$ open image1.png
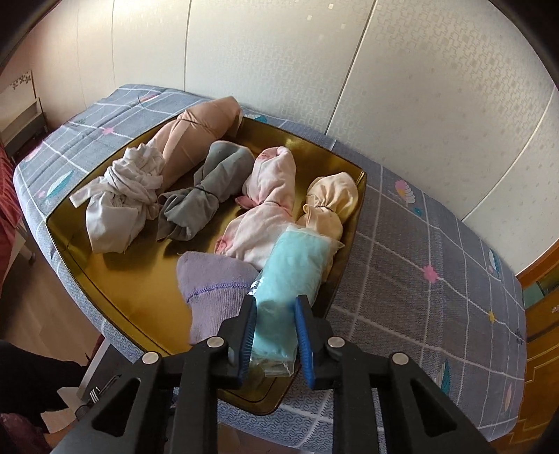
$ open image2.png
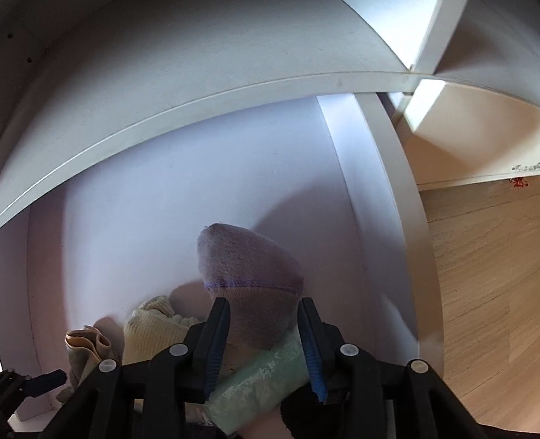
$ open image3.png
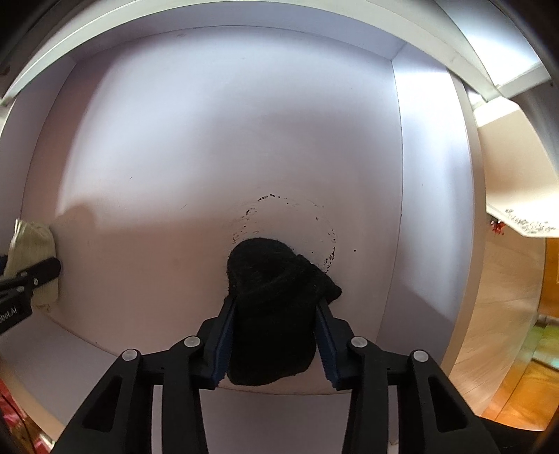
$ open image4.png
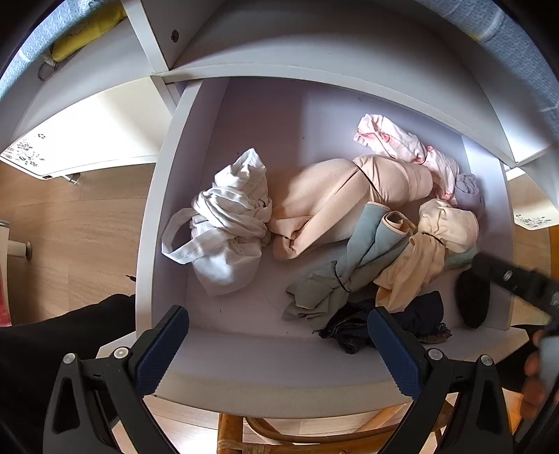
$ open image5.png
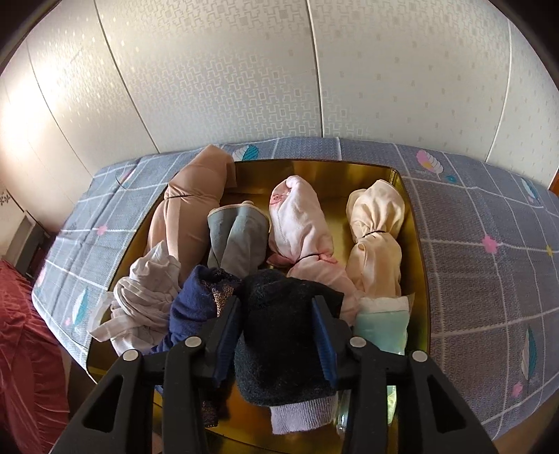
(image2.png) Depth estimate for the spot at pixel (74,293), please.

21.1 centimeters

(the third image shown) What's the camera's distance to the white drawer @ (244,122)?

12.3 centimeters

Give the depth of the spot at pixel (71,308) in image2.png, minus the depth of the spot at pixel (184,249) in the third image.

8.1 centimeters

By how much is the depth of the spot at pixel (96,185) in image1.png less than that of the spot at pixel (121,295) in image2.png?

4.8 centimeters

